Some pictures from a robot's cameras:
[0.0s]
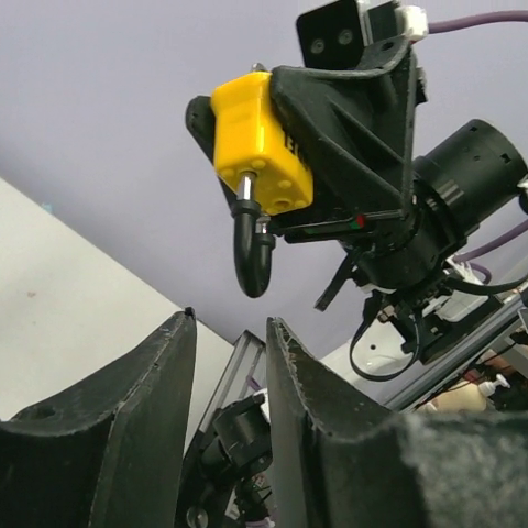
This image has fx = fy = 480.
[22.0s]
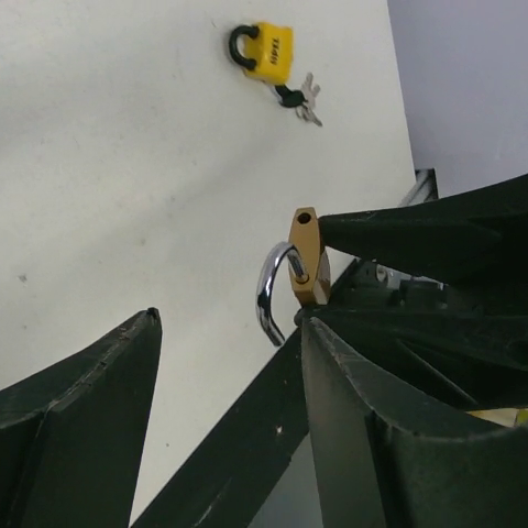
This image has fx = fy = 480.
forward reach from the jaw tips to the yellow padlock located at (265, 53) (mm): 322
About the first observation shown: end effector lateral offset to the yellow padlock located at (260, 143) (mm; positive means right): 10
